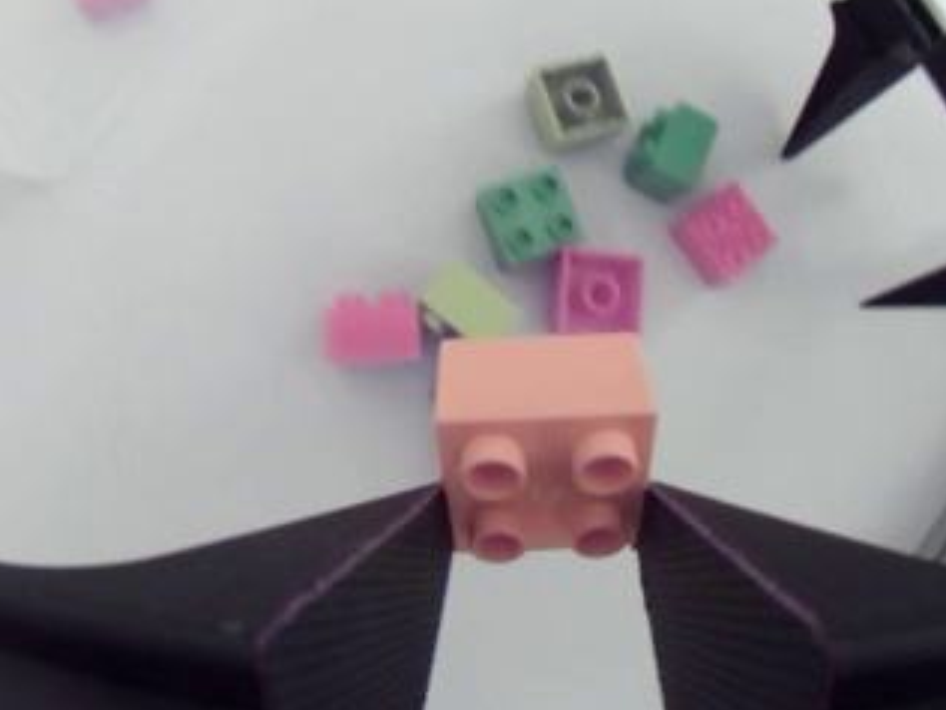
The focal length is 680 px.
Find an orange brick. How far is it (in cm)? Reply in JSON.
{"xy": [549, 414], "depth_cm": 9.6}
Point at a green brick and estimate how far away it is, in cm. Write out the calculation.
Pixel: (528, 217)
Edges: (486, 235), (569, 202)
Span in the image = sqrt((569 - 486)**2 + (235 - 202)**2) = 89 px
True span ~ 3.4 cm
Depth = focal length * true span / span in the image = 680 * 3.4 / 89 = 26.0 cm
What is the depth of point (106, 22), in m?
0.232
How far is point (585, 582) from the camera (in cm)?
26.4
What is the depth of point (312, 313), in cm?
24.7
